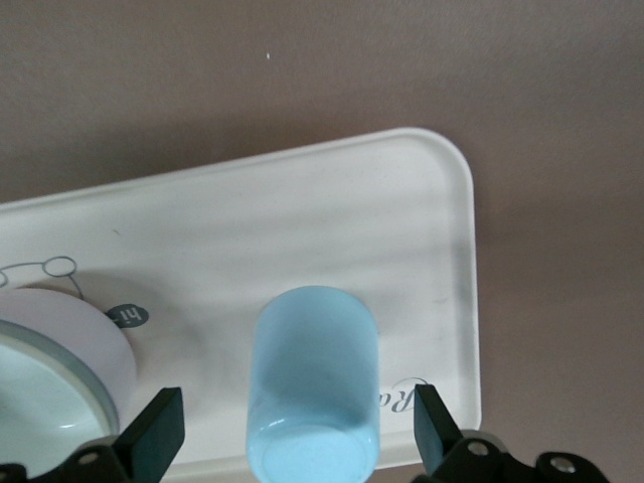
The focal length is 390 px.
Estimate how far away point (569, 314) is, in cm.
23.2
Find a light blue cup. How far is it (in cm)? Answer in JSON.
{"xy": [314, 423], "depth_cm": 14.4}
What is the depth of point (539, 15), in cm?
17.2
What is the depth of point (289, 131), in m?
0.189
